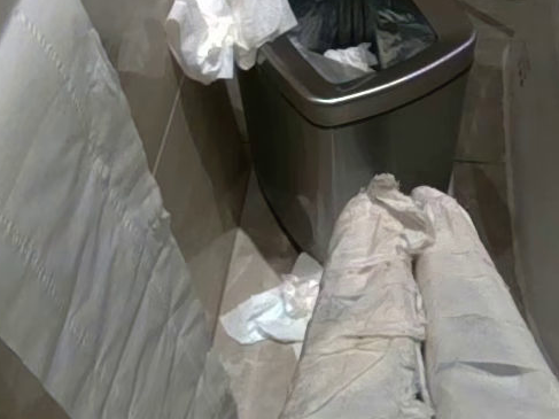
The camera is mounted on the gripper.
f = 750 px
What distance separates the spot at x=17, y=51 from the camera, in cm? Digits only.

23.6

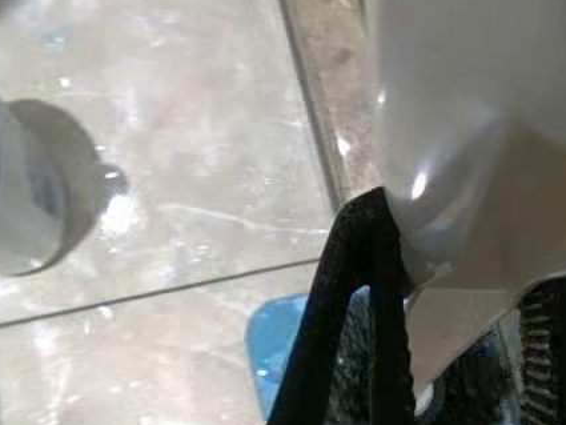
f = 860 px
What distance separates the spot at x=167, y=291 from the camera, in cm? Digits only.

53.9

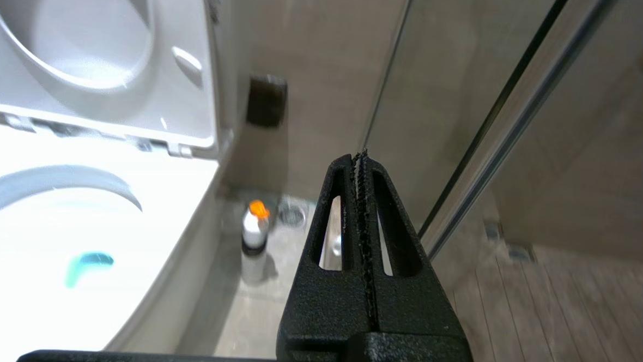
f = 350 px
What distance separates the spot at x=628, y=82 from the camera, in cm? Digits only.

78.5

